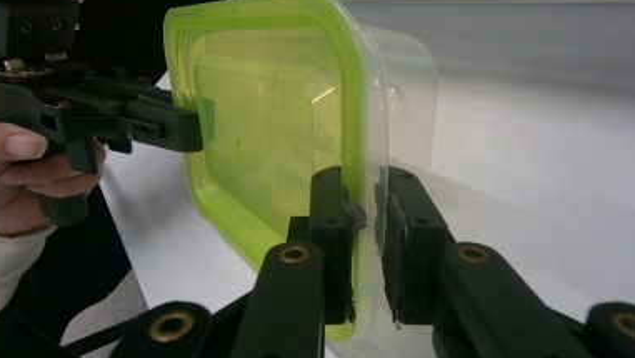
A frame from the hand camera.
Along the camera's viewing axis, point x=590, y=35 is 159 millimeters out.
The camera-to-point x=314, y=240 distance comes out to 75 millimeters.
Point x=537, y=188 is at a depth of 142 millimeters.
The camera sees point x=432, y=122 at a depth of 182 millimeters.
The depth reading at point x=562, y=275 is 124 millimeters.
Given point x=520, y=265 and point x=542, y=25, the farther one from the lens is point x=542, y=25.
